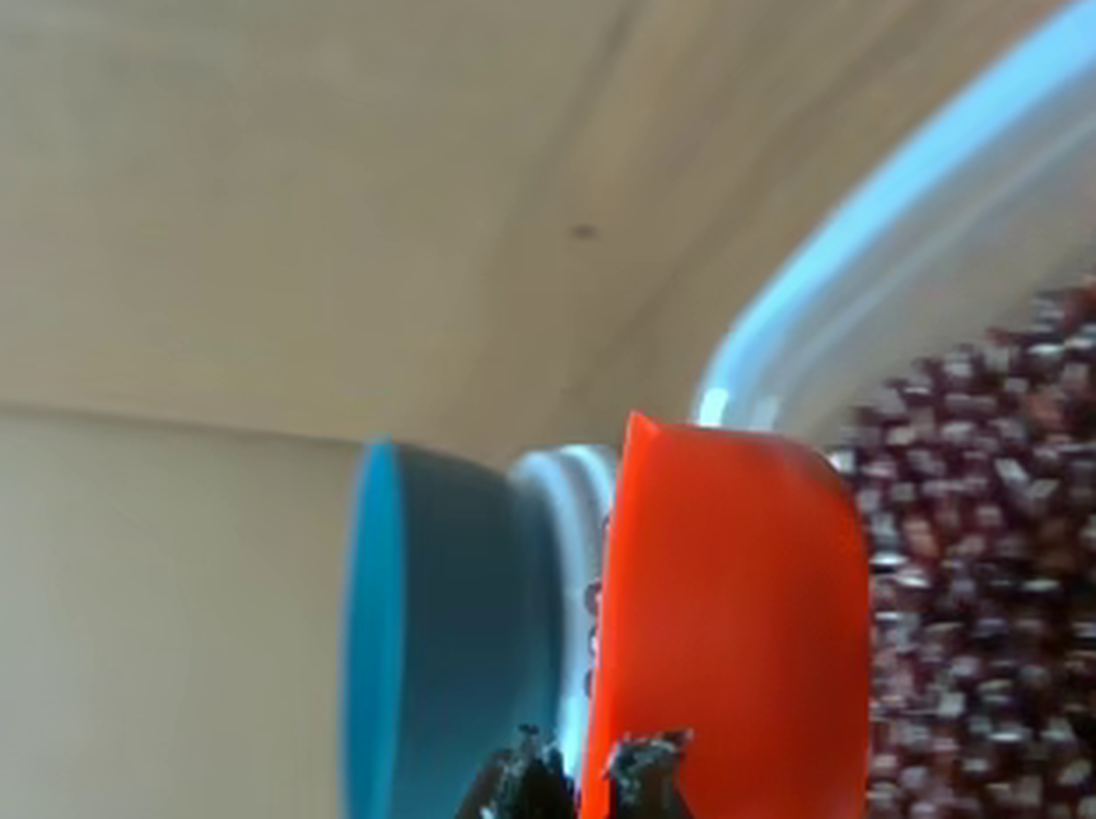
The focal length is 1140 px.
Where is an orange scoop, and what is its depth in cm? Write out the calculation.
Location: (730, 666)
Endpoints: (596, 661), (867, 695)
Apparent size = sqrt((867 - 596)^2 + (695 - 661)^2) = 273 px
Physical size: about 2.9 cm
Distance from the camera = focal length * physical size / apparent size = 1140 * 2.9 / 273 = 12.1 cm
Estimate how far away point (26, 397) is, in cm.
112.7
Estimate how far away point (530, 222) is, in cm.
69.8
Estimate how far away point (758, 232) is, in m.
0.387
